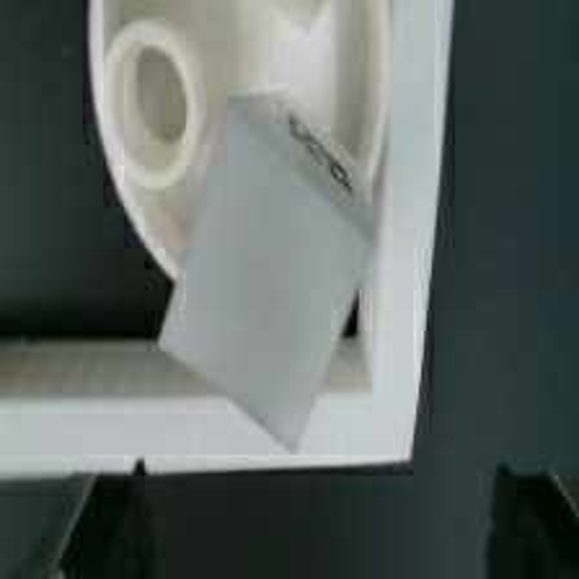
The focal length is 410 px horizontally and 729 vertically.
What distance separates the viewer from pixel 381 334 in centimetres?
16.4

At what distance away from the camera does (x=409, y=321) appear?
0.164m

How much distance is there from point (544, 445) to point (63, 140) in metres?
0.250

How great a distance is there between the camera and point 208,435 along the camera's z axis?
166mm

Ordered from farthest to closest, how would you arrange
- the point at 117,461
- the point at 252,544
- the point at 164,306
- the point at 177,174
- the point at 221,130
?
the point at 252,544 > the point at 164,306 > the point at 117,461 > the point at 177,174 > the point at 221,130

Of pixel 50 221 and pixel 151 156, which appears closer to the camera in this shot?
pixel 151 156

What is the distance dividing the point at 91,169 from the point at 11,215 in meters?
0.036

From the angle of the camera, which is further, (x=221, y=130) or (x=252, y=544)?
(x=252, y=544)

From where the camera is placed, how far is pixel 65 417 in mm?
159

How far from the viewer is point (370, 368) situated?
17.2 centimetres

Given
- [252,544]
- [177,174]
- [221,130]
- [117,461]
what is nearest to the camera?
[221,130]

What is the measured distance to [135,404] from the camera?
0.161 metres

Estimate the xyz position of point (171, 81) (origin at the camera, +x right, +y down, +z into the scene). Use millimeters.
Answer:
(-48, -45, 161)

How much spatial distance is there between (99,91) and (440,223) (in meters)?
0.144

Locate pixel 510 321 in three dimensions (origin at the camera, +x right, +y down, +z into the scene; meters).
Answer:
(0.108, 0.010, 0.204)

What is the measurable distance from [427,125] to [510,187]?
0.066 m

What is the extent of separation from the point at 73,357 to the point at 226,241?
12.3 cm

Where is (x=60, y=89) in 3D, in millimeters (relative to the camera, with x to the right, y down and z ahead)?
(-93, -44, 163)

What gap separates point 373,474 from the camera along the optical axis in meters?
0.216

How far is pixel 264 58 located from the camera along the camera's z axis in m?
0.160

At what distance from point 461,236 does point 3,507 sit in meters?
0.234

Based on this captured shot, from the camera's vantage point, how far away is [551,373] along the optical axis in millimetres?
213

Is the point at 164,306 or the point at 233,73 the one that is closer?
the point at 233,73
